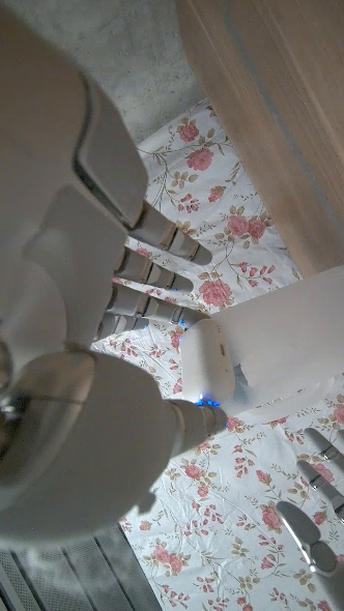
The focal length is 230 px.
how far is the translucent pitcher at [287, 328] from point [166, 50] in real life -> 763 millimetres
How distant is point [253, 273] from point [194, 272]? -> 157 millimetres
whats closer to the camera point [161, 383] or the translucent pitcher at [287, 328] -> The translucent pitcher at [287, 328]
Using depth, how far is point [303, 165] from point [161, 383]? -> 648 millimetres
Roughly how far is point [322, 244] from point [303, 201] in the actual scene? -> 84 millimetres
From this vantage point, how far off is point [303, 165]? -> 377 millimetres
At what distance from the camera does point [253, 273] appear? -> 670 millimetres
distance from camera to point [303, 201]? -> 432 millimetres
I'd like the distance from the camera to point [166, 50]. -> 619 millimetres
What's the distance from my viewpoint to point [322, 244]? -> 442 millimetres
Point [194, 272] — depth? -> 708 millimetres
